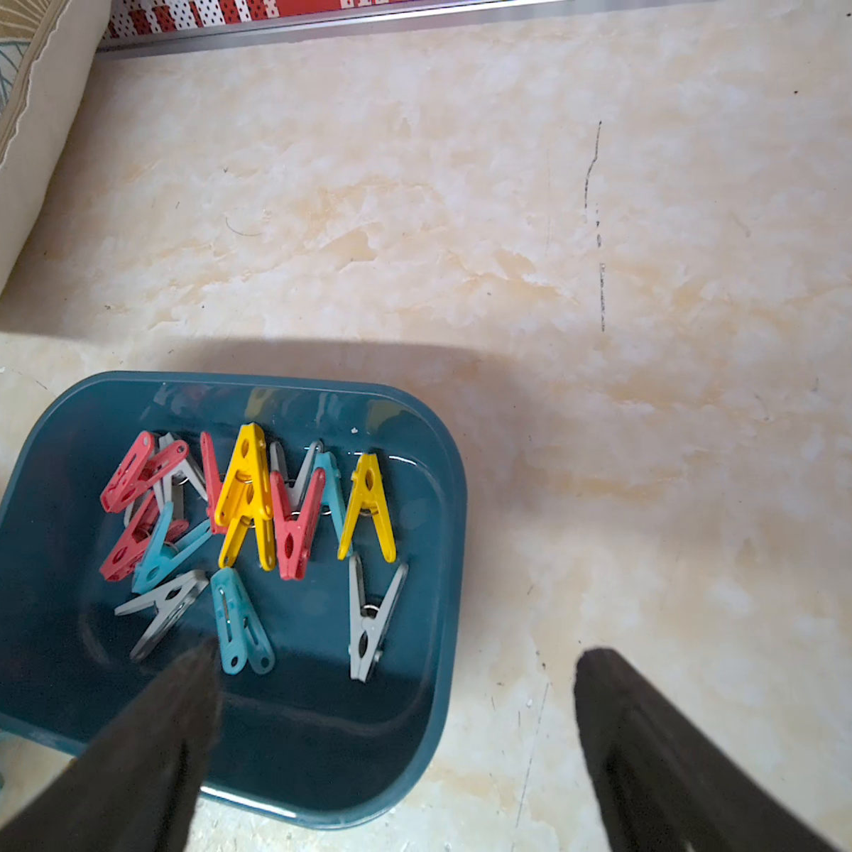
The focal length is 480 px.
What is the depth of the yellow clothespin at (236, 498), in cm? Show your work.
Real span ≈ 3.0 cm
Edges: (218, 500), (269, 496)
Apparent span = sqrt((269 - 218)^2 + (500 - 496)^2) = 51 px
Depth = focal length * real span / apparent span = 480 * 3.0 / 51 = 28.2 cm
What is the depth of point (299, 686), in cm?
24.9
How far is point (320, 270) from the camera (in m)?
0.338
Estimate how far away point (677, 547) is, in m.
0.233
